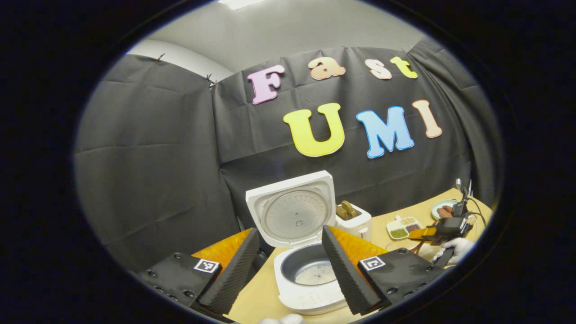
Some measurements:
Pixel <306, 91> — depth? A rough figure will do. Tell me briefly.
Roughly 825 millimeters from the viewpoint.
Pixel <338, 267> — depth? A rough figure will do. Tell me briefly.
Roughly 76 millimeters from the viewpoint.
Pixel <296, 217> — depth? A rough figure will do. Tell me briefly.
Roughly 409 millimeters from the viewpoint.
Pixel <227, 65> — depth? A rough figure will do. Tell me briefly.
Roughly 1823 millimeters from the viewpoint.
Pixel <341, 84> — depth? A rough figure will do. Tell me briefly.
Roughly 780 millimeters from the viewpoint.
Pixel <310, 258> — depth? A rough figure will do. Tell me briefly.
Roughly 421 millimeters from the viewpoint.
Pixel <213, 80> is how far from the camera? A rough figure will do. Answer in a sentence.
I'd say 1020 millimeters.
